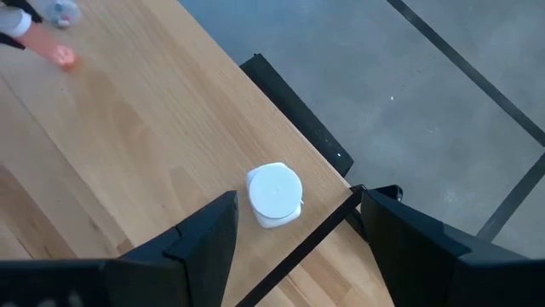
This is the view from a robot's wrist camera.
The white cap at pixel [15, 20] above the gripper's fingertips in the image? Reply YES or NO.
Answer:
YES.
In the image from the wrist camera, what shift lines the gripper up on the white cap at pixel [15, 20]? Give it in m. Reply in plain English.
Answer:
To line the gripper up with the white cap at pixel [15, 20], it should move 0.233m left and 0.080m up.
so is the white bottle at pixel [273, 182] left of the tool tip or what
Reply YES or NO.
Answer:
YES
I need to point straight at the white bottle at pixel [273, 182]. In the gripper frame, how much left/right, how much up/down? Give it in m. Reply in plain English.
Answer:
The in-plane displacement from the gripper axis to the white bottle at pixel [273, 182] amounts to 0.014m left and 0.034m down.
